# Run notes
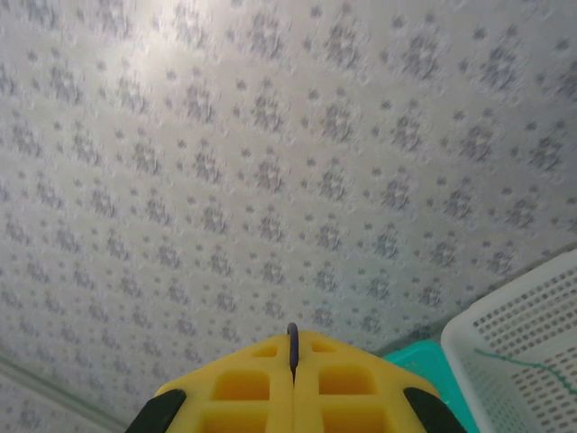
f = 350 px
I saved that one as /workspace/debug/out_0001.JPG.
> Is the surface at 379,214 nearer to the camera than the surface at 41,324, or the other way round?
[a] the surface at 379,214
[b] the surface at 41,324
[a] the surface at 379,214
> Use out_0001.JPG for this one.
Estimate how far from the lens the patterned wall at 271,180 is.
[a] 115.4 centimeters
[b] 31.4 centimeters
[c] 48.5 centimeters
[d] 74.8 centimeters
[c] 48.5 centimeters
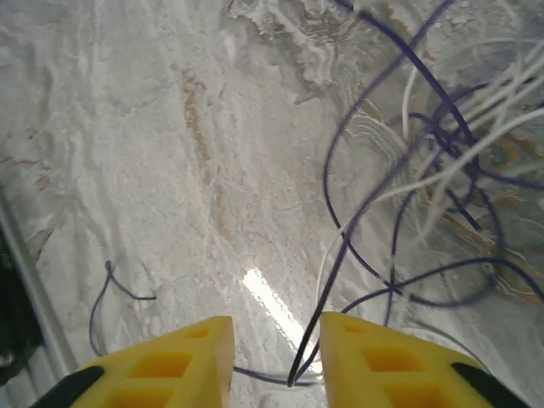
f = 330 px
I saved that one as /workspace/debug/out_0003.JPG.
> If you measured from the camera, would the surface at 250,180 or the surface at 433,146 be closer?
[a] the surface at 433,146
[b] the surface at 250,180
[a] the surface at 433,146
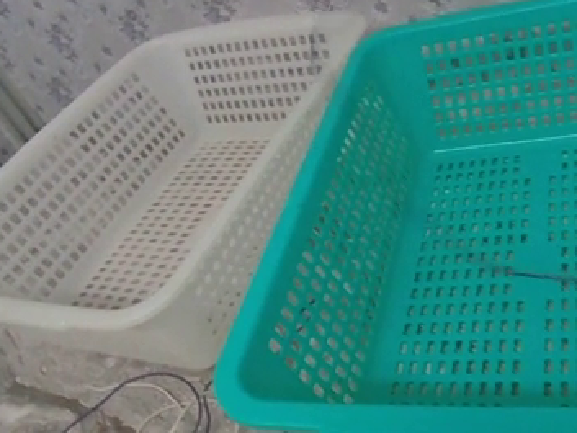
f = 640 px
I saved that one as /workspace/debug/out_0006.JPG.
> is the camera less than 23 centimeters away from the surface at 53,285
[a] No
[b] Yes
[a] No
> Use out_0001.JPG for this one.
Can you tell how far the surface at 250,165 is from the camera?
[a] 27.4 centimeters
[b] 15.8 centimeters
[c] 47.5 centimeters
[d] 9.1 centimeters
[c] 47.5 centimeters
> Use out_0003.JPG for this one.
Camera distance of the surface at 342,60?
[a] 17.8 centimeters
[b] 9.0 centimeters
[a] 17.8 centimeters
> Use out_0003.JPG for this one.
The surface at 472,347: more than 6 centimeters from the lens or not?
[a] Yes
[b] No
[a] Yes
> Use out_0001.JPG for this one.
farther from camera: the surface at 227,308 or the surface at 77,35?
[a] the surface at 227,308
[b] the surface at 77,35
[a] the surface at 227,308
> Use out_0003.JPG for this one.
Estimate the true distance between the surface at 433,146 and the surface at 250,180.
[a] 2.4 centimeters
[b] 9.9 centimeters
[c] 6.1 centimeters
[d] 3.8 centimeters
[b] 9.9 centimeters
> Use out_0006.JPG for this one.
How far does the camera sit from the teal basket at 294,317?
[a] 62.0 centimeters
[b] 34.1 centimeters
[b] 34.1 centimeters
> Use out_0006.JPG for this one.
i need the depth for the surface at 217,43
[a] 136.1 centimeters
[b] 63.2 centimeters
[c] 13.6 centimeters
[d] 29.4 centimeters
[b] 63.2 centimeters
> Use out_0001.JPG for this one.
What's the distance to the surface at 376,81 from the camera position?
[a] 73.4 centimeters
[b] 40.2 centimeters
[b] 40.2 centimeters
